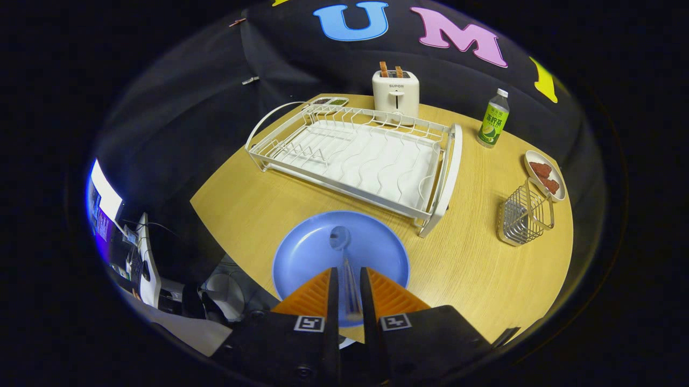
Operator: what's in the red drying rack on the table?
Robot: the rack is white, not red, and looks empty
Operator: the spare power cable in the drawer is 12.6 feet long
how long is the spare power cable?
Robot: 12.6 feet
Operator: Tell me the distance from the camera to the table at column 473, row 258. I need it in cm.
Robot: 22.7 cm
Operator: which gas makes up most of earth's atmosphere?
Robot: nitrogen
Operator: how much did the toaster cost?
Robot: can't tell from the photo
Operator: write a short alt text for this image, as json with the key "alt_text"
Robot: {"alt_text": "fisheye view of a gripper over a wooden table with kitchen items and a dish rack"}
